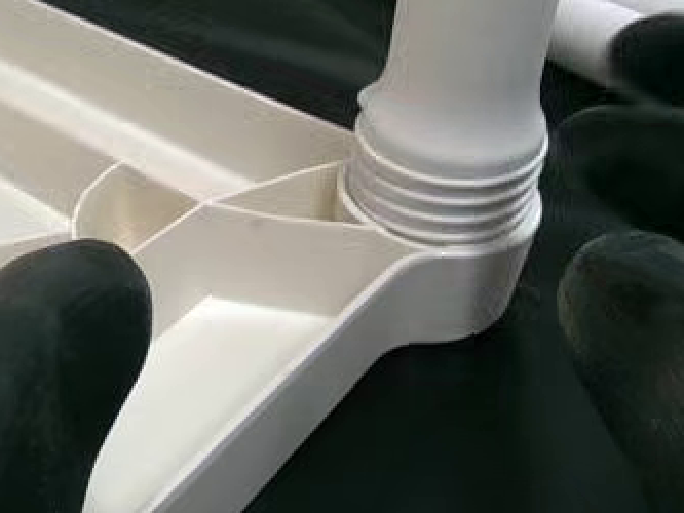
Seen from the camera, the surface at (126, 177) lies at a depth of 0.23 m.
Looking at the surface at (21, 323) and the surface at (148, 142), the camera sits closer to the surface at (21, 323).
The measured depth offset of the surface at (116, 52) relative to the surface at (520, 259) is 0.05 m.
